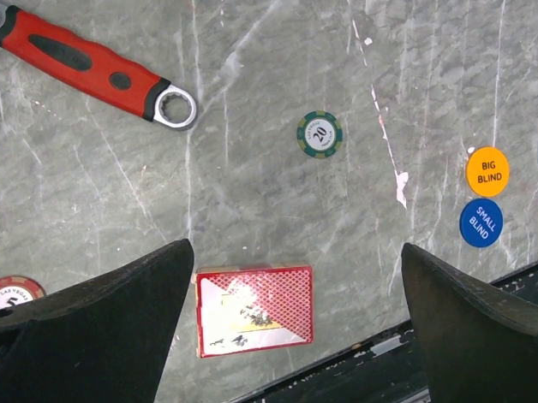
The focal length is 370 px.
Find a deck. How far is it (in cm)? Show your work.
Pixel: (254, 310)
Endpoints: (196, 313), (313, 309)
Apparent size = sqrt((313 - 196)^2 + (313 - 309)^2) = 117 px
True size ≈ 9.1 cm
Distance = focal length * true size / apparent size = 370 * 9.1 / 117 = 28.8 cm
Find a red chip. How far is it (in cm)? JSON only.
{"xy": [9, 293], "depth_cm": 26.0}
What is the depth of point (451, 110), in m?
0.350
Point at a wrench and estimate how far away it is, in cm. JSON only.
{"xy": [85, 64], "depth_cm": 25.4}
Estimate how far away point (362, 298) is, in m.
0.335
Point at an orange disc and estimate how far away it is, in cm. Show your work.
Pixel: (487, 171)
Endpoints: (487, 146), (487, 197)
Apparent size = 197 - 146 = 51 px
True size ≈ 5.0 cm
Distance = focal length * true size / apparent size = 370 * 5.0 / 51 = 36.3 cm
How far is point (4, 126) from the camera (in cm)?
25.6
